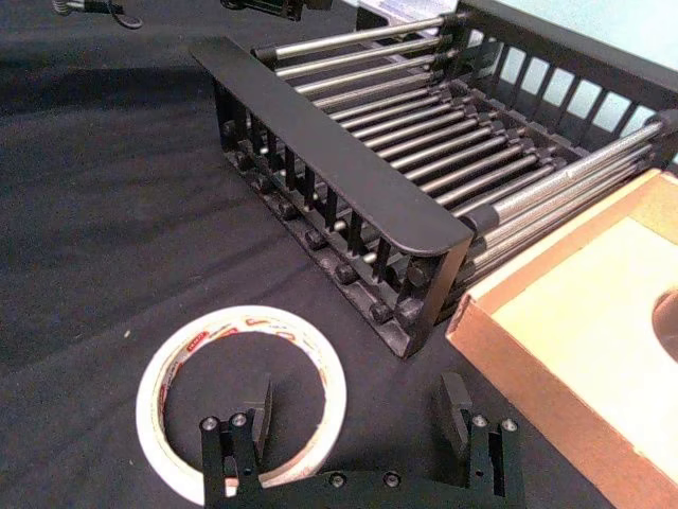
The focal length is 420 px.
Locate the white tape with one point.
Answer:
(242, 398)

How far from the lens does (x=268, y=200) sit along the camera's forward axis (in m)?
0.290

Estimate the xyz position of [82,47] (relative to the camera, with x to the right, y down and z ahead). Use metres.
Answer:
(-0.282, -0.232, 0.448)

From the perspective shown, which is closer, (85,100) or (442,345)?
(442,345)

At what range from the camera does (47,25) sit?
1.574ft

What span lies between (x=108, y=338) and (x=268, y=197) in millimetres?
134

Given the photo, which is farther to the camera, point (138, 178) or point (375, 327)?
point (138, 178)

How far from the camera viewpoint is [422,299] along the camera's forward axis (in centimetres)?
20.0

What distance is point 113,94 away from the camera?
38.3 cm

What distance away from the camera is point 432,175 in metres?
0.316

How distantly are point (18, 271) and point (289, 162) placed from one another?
168 millimetres

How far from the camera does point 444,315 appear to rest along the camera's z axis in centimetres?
22.5

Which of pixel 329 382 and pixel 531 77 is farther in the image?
pixel 531 77

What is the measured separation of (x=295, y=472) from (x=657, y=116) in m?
0.286

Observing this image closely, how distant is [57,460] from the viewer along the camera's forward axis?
0.562 ft

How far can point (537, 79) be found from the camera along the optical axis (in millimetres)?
443

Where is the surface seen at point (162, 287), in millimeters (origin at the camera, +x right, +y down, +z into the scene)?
(-102, 15, 236)

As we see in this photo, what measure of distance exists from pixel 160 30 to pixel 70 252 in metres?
0.373
